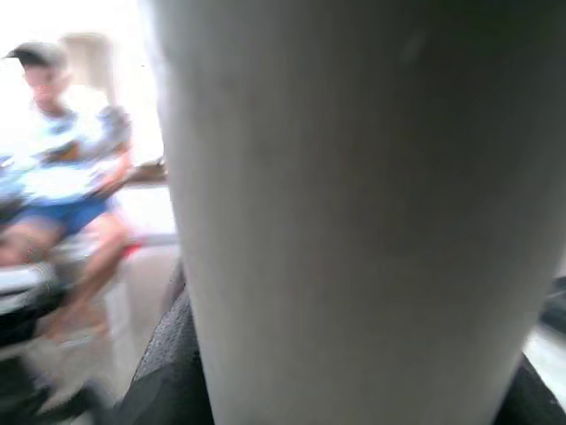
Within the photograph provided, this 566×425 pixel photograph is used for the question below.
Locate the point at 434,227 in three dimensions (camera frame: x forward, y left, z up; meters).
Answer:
(0.045, -0.019, -0.003)

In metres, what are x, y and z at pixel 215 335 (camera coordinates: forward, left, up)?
(0.061, 0.012, -0.022)

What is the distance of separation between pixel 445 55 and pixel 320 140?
0.02 metres

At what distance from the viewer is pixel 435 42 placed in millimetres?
38

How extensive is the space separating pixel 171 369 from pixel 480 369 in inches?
2.08

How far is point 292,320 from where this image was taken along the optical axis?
52 mm

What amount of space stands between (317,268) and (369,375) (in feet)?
0.07

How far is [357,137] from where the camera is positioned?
0.136ft

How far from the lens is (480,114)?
4.0cm

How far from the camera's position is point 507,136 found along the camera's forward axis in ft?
0.14

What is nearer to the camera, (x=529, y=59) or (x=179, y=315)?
(x=529, y=59)

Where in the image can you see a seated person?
[62,177]

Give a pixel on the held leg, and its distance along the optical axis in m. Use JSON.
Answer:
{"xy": [354, 213], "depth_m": 0.045}

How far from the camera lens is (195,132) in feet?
0.16

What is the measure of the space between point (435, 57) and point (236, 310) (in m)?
0.04

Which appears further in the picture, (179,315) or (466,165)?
(179,315)

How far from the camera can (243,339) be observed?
5.7 centimetres

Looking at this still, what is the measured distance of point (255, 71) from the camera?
4.2 cm
